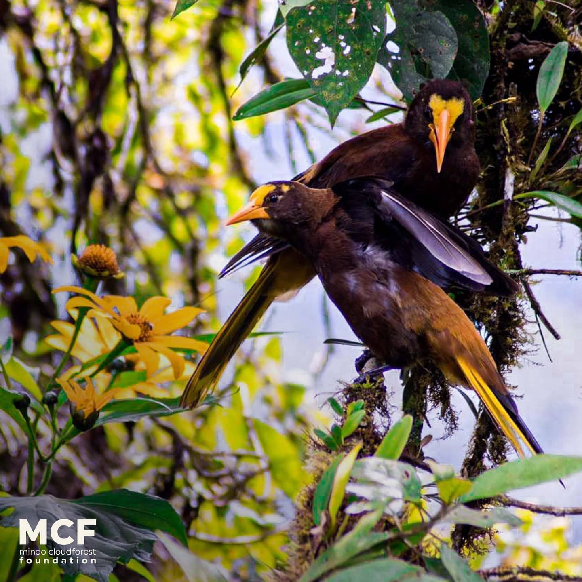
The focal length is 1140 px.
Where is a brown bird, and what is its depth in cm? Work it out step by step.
Pixel: (349, 161)
Opposite edges: (182, 401), (470, 103)
Size in the image = √((470 - 182)² + (401 - 103)²) = 414 px
True size ≈ 34.7 cm
Depth = focal length · true size / size in the image = 1140 · 34.7 / 414 = 95.6 cm
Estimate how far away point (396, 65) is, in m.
0.900
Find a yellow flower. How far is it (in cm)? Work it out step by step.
Pixel: (142, 325)
Opposite edges: (60, 287), (202, 352)
Size in the image = √((202 - 60)² + (352 - 287)²) = 156 px
True size ≈ 12.4 cm
Depth = focal length · true size / size in the image = 1140 · 12.4 / 156 = 90.6 cm
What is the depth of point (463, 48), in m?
0.914
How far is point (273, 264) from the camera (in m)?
1.003
